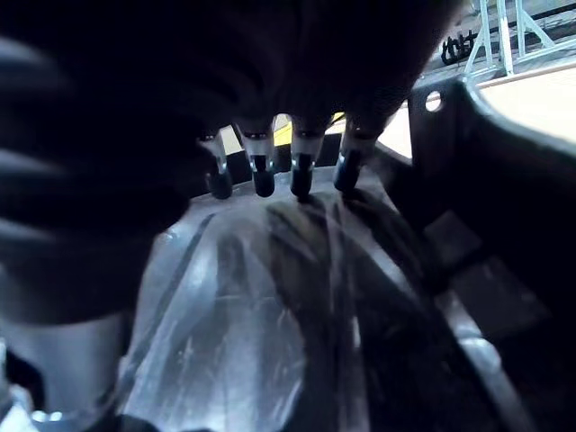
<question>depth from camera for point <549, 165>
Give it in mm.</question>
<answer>69 mm</answer>
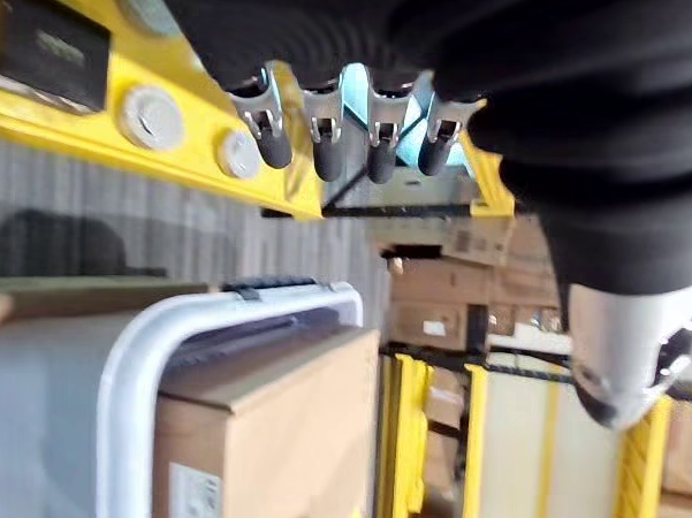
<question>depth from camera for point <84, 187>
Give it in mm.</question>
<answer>601 mm</answer>
